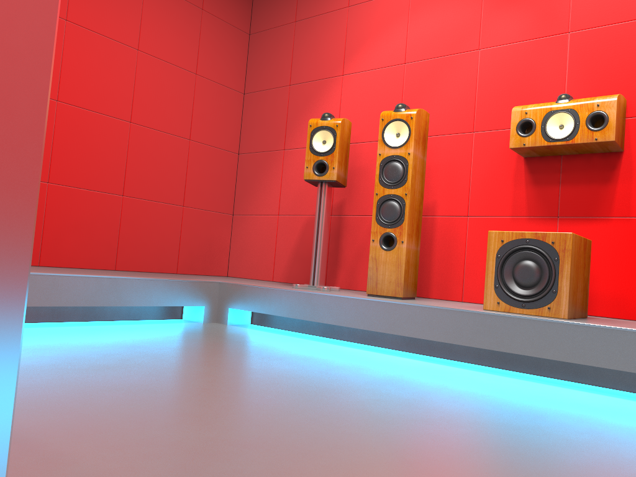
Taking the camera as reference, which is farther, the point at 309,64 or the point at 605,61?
the point at 309,64

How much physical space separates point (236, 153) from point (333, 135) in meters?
1.46

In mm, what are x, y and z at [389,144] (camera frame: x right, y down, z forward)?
(384, -503, 2947)

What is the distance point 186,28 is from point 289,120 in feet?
3.28

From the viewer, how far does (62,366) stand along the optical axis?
174 cm

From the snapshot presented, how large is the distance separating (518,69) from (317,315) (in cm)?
179

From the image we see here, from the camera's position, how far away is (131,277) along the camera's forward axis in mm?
2849

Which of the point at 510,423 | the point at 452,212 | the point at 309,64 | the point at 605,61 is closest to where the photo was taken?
the point at 510,423

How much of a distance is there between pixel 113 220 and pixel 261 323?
1225 millimetres

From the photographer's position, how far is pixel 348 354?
2.47 meters

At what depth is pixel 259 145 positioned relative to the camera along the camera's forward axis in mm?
4349

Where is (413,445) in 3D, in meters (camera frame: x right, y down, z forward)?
(0.21, 0.46, 1.22)

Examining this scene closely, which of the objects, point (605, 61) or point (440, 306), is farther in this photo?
point (605, 61)

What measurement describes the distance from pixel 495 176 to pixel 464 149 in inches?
10.3

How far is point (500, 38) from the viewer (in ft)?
10.5

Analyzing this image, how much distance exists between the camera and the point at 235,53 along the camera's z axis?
443 centimetres

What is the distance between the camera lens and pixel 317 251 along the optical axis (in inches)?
128

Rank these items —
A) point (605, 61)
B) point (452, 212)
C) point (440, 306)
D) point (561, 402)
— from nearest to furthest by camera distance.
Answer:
1. point (561, 402)
2. point (440, 306)
3. point (605, 61)
4. point (452, 212)

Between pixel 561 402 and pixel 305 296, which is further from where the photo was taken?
pixel 305 296

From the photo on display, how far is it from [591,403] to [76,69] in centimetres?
329

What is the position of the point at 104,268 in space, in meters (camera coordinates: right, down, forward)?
(-1.40, 0.20, 3.59)

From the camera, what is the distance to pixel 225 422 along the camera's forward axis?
1.28 metres

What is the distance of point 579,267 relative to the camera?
2.39 metres
